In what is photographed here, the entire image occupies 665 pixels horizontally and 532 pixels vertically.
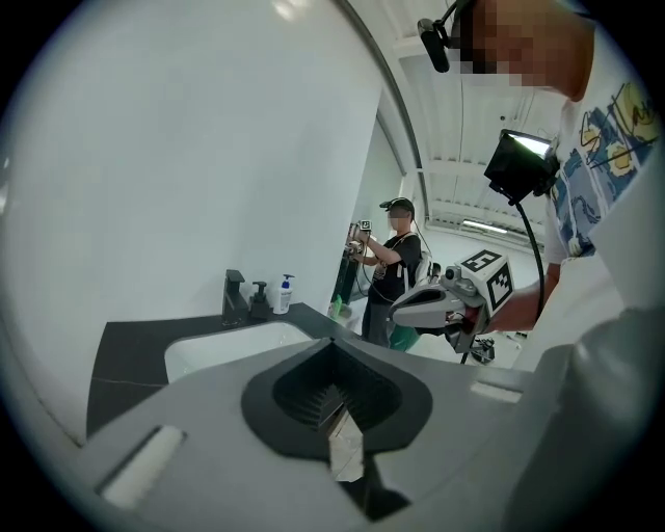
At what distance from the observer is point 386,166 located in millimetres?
1625

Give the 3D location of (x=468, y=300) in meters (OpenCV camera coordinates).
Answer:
(0.173, 0.046, 0.163)

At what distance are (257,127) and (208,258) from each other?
0.464 metres

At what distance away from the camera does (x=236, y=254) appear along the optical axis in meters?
0.490

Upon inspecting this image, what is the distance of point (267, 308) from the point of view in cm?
55.2

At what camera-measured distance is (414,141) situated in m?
1.573

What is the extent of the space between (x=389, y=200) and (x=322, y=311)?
1.671 meters

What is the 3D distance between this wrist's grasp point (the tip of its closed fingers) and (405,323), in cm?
12.5

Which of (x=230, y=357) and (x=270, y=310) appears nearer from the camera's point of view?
(x=230, y=357)

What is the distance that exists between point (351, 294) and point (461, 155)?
2455 millimetres

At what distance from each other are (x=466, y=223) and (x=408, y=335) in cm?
335.7

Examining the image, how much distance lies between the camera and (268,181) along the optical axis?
50.6 centimetres

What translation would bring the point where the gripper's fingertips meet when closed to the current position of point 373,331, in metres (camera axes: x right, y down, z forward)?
(0.280, 0.438, 0.966)

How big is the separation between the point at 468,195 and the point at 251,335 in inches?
152.68

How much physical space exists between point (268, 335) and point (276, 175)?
60.7 centimetres

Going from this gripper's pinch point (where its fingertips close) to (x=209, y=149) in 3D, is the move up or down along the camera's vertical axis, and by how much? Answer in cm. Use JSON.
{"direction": "up", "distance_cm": 38.4}

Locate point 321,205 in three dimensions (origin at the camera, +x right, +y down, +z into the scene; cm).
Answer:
(-6.2, -30.0, 75.7)

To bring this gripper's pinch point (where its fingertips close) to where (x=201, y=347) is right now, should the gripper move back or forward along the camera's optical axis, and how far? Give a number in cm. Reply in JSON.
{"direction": "forward", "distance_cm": 23.4}

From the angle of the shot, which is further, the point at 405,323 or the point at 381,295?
the point at 381,295

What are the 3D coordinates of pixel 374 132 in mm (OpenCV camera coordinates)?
(403, -1320, 1261)

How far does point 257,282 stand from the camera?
0.544 metres

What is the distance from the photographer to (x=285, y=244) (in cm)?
65.1

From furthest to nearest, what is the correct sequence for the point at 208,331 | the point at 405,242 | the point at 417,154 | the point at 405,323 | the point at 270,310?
the point at 417,154 → the point at 405,242 → the point at 270,310 → the point at 208,331 → the point at 405,323

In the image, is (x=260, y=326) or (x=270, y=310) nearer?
(x=260, y=326)

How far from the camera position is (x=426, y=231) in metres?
3.733

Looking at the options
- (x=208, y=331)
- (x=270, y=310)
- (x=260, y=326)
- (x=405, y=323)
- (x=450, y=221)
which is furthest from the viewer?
(x=450, y=221)

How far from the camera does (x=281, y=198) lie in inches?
22.49
